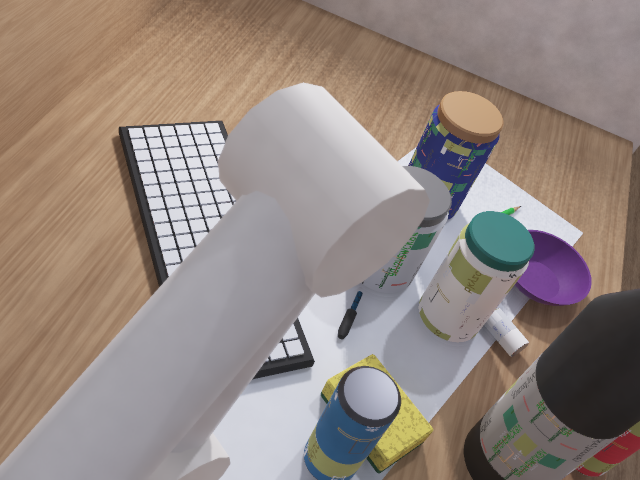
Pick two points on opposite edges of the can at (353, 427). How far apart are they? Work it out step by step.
Real span ≈ 4.9 cm
Endpoints: (325, 409), (376, 442)
Apparent span = √((376 − 325)² + (442 − 409)²) = 61 px
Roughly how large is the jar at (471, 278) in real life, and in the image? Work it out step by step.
Real span ≈ 15.5 cm
Endpoints: (431, 331), (516, 220)
Apparent span = √((516 − 431)² + (331 − 220)²) = 140 px
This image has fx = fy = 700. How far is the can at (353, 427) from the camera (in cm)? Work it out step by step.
Distance = focal length × real span / apparent span = 700 × 4.9 / 61 = 56.2 cm
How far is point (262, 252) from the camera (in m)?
0.326
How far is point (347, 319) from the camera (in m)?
0.748
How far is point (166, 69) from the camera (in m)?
0.956
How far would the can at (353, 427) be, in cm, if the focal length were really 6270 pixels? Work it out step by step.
Distance = focal length × real span / apparent span = 6270 × 4.9 / 61 = 503.7 cm
